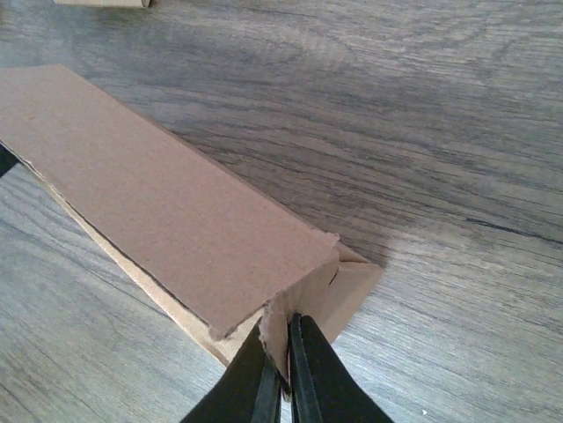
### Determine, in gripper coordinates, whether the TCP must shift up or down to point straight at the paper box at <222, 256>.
up

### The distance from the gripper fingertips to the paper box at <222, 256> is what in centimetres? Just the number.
2.8

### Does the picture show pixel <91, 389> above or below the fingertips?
below

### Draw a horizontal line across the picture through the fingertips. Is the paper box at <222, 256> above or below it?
above

